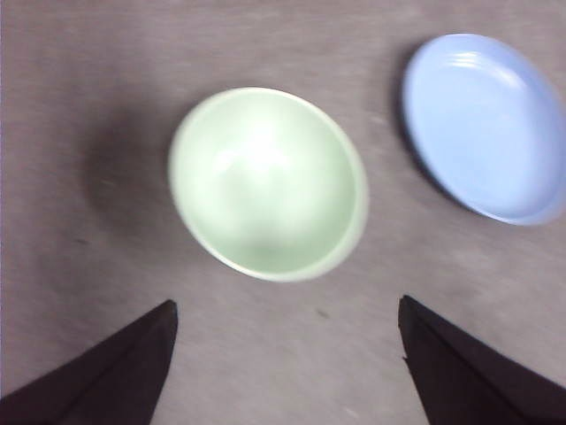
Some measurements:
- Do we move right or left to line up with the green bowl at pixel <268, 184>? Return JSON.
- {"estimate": "left"}
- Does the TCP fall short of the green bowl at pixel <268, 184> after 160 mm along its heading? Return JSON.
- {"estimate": true}
